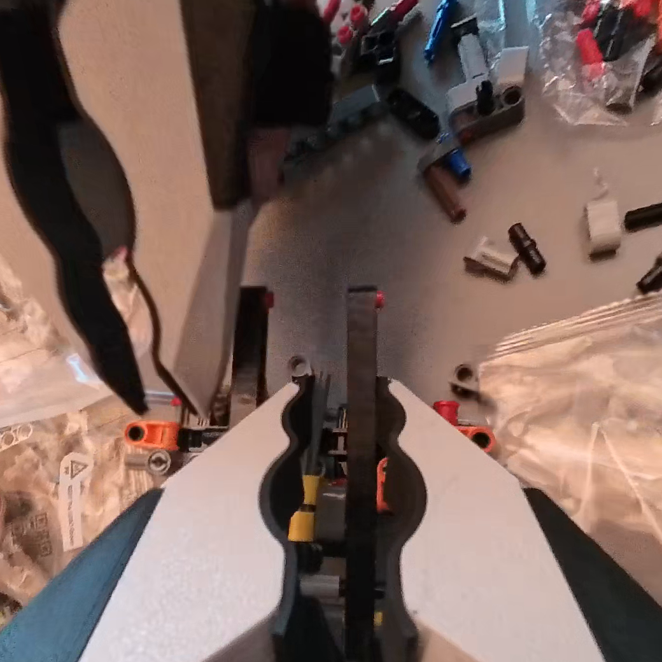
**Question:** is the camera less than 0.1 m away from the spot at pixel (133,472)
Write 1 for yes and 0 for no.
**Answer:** 0

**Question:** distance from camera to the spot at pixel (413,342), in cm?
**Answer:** 17.2 cm

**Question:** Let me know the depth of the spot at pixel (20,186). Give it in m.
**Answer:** 0.124 m

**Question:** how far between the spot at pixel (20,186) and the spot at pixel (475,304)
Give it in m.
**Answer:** 0.125 m

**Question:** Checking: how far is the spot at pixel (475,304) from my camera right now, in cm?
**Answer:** 16.9 cm

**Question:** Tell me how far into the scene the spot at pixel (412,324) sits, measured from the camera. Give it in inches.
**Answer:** 6.9 in

